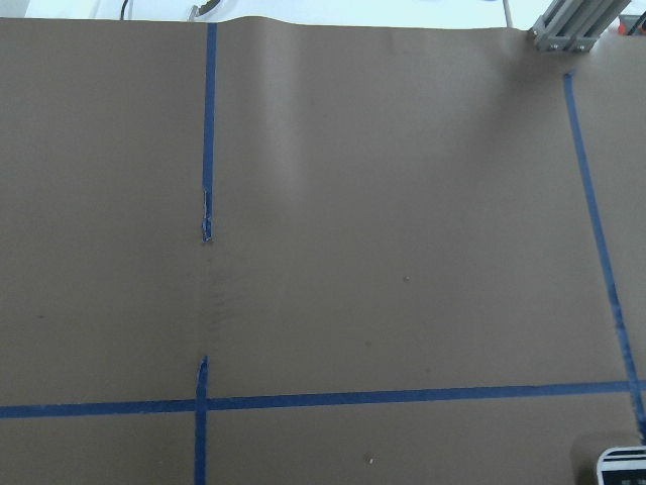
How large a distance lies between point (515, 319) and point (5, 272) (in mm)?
481

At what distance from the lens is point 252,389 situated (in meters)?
0.418

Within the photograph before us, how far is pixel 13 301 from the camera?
1.392 ft

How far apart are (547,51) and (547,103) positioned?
6.8 cm

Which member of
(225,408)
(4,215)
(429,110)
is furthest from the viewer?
(429,110)

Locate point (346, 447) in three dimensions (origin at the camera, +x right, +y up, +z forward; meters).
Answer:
(0.020, -0.176, 0.411)

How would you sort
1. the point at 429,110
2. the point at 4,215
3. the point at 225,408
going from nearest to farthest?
the point at 225,408
the point at 4,215
the point at 429,110

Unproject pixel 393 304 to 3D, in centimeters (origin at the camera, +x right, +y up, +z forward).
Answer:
(6.7, -5.7, 44.9)

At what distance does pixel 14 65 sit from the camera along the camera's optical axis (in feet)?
1.605

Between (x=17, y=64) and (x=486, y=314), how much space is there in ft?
1.784

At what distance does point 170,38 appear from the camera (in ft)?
1.679

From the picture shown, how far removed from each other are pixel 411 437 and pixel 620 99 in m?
0.441

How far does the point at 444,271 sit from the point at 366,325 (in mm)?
95

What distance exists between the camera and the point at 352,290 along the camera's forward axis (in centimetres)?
45.0

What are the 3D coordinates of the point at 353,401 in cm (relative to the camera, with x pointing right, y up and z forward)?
(2.7, -14.0, 42.2)

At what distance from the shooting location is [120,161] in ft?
1.537

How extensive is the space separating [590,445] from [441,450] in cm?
13.9

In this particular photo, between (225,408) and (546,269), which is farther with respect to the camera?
(546,269)

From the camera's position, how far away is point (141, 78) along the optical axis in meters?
0.496

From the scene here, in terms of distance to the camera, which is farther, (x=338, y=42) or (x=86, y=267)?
(x=338, y=42)

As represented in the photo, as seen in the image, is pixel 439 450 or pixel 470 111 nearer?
pixel 439 450

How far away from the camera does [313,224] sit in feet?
1.527

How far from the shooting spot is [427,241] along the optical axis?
1.539 feet
